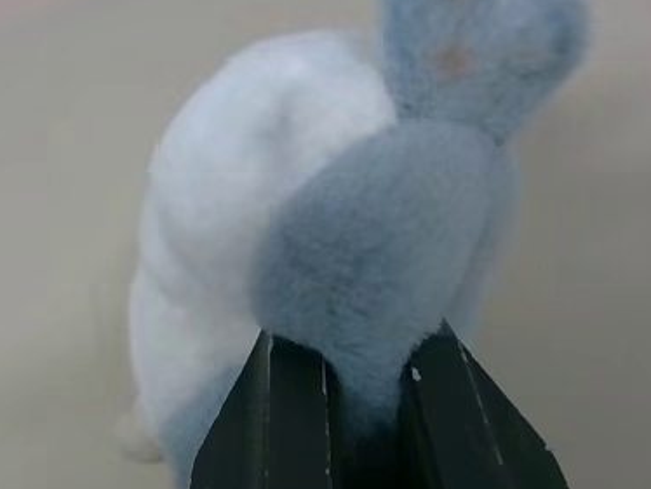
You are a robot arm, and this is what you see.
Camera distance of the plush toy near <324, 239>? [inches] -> About 2.9 inches
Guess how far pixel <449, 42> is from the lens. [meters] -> About 0.085 meters
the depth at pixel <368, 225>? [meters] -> About 0.074 meters
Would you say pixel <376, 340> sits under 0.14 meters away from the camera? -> Yes
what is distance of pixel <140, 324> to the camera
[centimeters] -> About 11.0 centimeters
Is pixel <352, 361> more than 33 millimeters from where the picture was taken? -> Yes
